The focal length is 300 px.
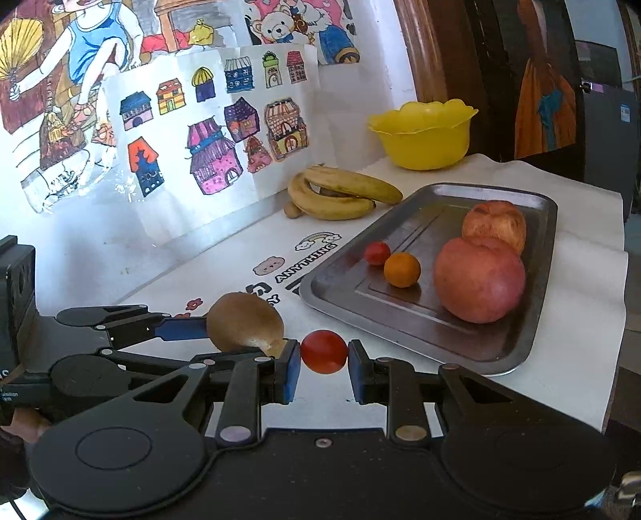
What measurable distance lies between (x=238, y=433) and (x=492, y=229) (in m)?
0.238

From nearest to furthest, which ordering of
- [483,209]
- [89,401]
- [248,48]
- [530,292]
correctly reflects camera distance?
[89,401] < [530,292] < [483,209] < [248,48]

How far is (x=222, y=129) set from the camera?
38.8 cm

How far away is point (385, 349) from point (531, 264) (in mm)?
166

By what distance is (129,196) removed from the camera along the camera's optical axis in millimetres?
333

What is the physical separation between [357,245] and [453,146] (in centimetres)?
30.3

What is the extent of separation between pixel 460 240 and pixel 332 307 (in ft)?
0.375

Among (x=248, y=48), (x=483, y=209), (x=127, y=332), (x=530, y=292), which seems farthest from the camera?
(x=248, y=48)

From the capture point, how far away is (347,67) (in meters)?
0.500

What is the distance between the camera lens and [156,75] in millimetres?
292

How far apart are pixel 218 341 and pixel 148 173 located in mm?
282

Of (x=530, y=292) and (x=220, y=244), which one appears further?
(x=220, y=244)

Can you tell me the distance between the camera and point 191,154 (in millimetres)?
373

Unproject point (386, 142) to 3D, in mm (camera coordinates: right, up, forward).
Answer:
(113, 243, 497)

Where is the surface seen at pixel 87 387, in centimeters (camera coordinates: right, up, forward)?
(-11.1, -5.2, 10.1)

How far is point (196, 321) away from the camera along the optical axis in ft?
0.733

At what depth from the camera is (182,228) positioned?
1.267 ft

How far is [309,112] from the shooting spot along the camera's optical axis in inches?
18.81

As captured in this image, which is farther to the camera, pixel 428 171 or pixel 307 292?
pixel 428 171

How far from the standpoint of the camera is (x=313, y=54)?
0.426 m

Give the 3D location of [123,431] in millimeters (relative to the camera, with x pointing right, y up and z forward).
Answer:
(-43, -34, 48)

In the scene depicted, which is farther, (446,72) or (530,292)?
(446,72)

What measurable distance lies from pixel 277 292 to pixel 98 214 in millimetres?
271
